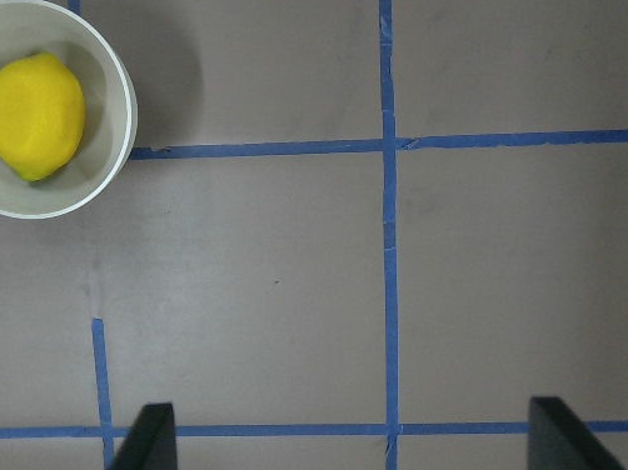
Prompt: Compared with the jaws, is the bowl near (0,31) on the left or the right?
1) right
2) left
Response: 2)

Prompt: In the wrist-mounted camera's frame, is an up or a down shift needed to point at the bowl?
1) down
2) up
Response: 2)

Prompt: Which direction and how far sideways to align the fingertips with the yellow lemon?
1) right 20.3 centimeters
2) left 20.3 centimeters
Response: 2)

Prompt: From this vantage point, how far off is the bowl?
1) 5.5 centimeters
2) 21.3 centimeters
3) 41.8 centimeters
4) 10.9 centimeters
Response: 3)

